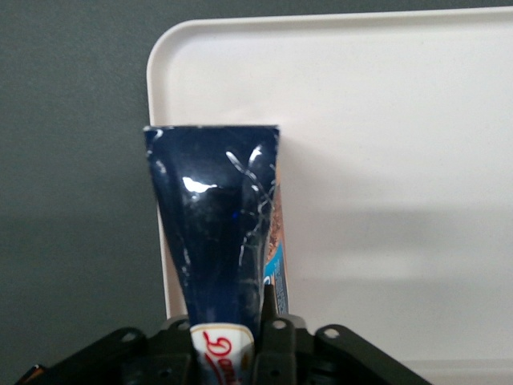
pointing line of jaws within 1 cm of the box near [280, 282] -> No
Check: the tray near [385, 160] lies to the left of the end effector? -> No
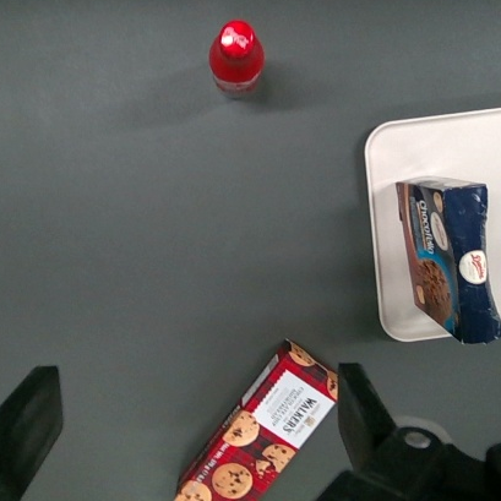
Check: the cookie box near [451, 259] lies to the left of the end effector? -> No
